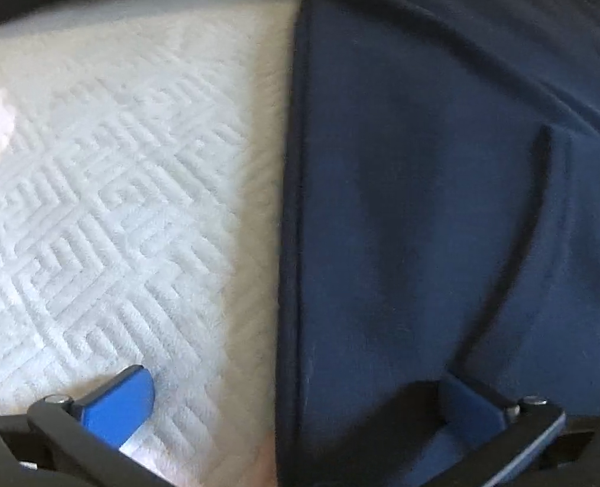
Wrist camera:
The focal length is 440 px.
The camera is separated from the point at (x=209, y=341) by 6 inches.
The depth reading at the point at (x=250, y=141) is 8 inches.
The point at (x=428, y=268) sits 6 inches from the camera.
